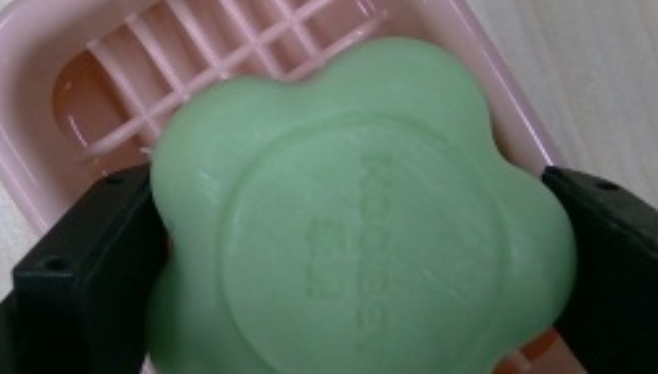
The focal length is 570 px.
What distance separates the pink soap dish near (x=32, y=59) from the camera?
92 millimeters
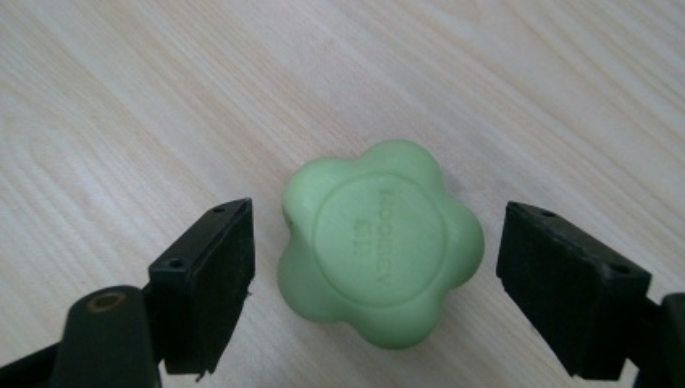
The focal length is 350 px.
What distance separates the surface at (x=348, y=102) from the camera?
146 millimeters
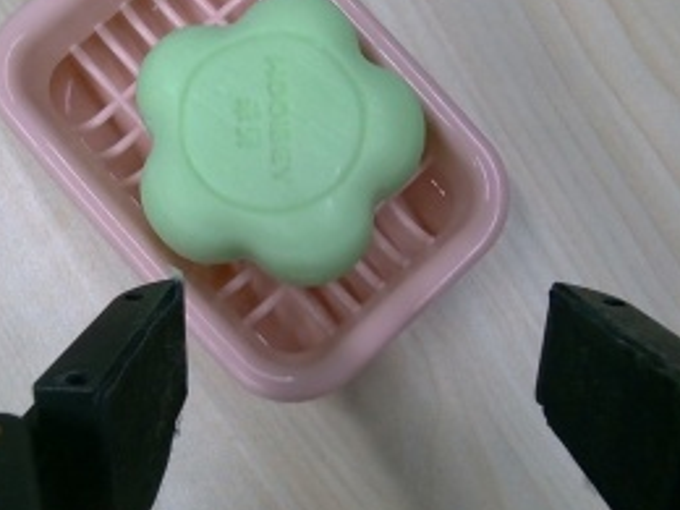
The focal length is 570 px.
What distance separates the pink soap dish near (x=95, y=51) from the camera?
141 millimeters
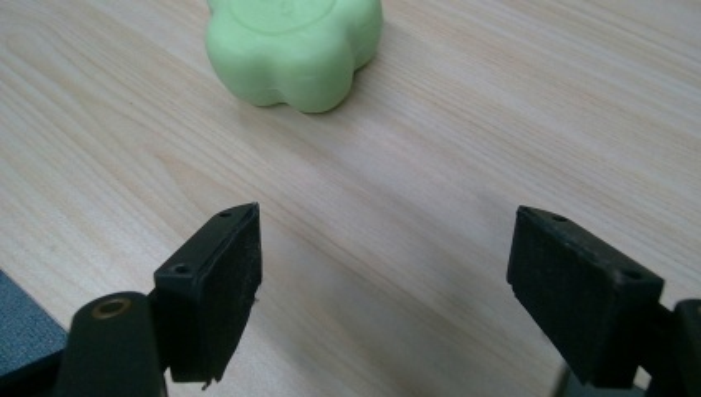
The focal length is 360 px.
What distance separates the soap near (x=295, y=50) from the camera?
117 millimeters
